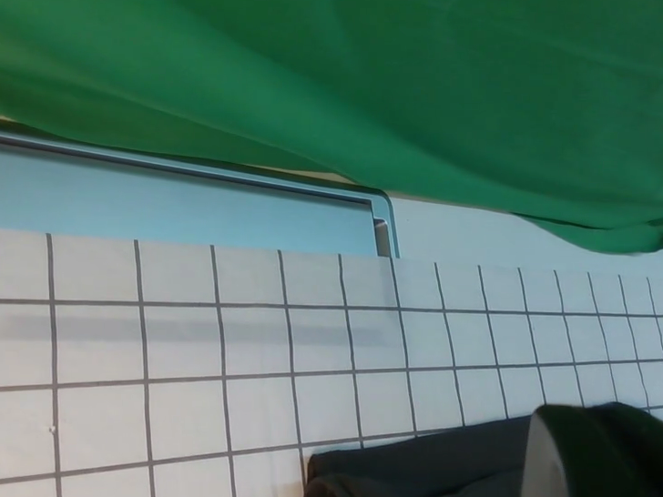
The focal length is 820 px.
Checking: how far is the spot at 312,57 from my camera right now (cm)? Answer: That's 39.0cm.
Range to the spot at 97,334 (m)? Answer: I'd estimate 0.395m.
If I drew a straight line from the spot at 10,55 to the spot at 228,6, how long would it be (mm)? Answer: Straight line: 91mm.
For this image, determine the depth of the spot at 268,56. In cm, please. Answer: I'd estimate 37.9cm.
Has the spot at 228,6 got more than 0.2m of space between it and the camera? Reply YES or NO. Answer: YES.
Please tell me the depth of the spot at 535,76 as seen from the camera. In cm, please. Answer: Depth: 44.9cm.
